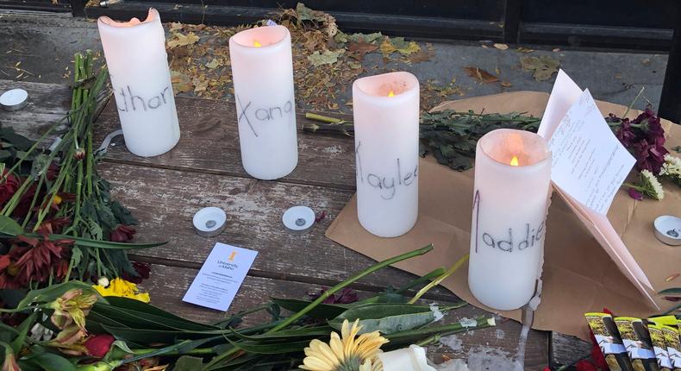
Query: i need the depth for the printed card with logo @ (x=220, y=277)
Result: Around 1.163 m.
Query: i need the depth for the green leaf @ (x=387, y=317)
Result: Around 0.997 m.
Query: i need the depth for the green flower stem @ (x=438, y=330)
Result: Around 1.005 m.
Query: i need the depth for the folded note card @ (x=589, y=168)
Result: Around 1.173 m.
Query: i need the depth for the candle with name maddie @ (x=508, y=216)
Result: Around 1.056 m.
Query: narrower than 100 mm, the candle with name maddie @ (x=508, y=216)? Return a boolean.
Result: True
